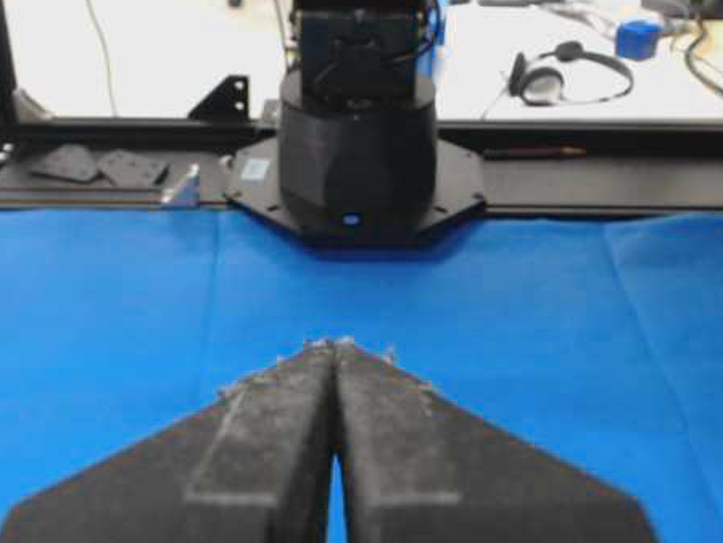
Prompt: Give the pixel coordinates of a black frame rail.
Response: x=644, y=137

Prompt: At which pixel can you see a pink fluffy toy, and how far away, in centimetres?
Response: I can't see the pink fluffy toy here.

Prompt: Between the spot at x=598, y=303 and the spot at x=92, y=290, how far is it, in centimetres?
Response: Roughly 30.7cm in a straight line.

